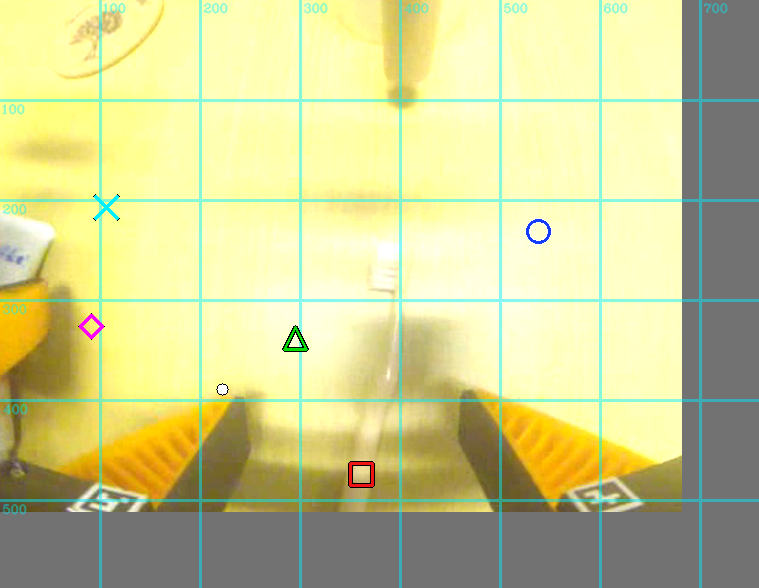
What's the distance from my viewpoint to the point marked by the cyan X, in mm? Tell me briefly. Maybe 189 millimetres.
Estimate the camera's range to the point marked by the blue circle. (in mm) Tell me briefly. 169 millimetres from the camera.
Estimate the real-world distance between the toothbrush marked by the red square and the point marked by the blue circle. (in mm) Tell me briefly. About 126 millimetres, straight-line.
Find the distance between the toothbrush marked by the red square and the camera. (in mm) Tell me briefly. Roughly 147 millimetres.
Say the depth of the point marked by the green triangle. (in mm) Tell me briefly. The camera is 168 millimetres from the point marked by the green triangle.
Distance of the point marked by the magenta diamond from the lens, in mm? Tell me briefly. Looks like 176 millimetres.
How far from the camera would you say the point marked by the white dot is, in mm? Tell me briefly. Depth: 166 millimetres.
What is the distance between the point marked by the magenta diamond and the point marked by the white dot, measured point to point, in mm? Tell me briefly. I get 69 millimetres.
